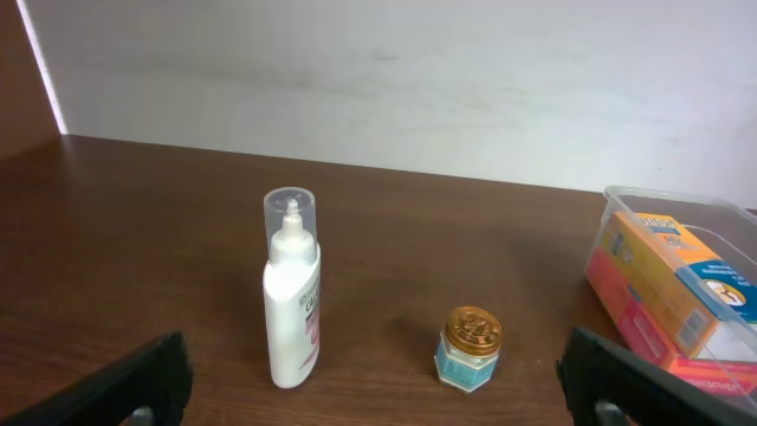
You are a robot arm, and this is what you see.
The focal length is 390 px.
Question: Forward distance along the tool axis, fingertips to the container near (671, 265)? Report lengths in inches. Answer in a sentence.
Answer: Projected onto the approach axis, the distance from the fingertips to the container near (671, 265) comes to 7.0 inches.

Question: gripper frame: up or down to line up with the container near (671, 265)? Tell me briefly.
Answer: Move the gripper down.

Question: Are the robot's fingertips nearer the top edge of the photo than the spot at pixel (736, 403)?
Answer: Yes.

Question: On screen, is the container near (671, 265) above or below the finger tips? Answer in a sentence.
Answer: In the photo, the container near (671, 265) is above the finger tips.

